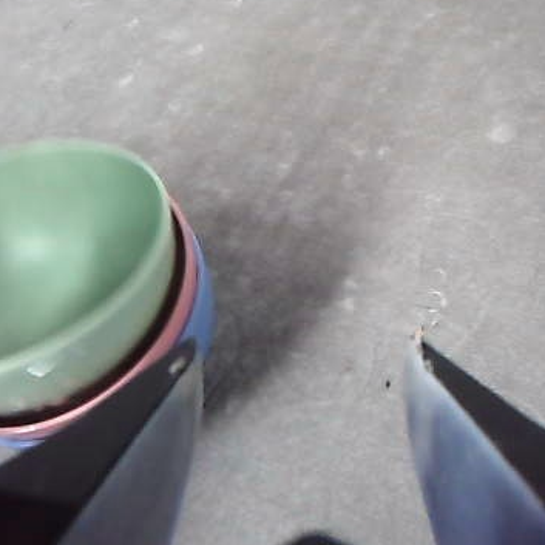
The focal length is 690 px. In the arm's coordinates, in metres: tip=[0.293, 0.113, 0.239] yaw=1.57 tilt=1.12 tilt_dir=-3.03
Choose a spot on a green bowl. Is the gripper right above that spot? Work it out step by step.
Green bowl: at (13, 263)
Going straight down, the gripper lands: below the picture
Error right in the picture ≈ -0.193 m
Error up in the picture ≈ 0.165 m
Picture right, in the arm's axes = (cos(yaw), sin(yaw)) = (cos(1.57), sin(1.57)) = (0.001, 1.000)
Picture up, in the arm's axes = (-sin(yaw), cos(yaw)) = (-1.000, 0.001)
Move = error right × picture right + error up × picture up = -0.193 × (0.001, 1.000) + 0.165 × (-1.000, 0.001) = (-0.165, -0.193) m
Goal = tip + move = (0.293, 0.113) + (-0.165, -0.193) = (0.128, -0.080) m
Length of the move = √((-0.165)² + (-0.193)²) = 0.254 m
Lined up (within 0.02 m)? 0.254 ≥ 0.02, so no
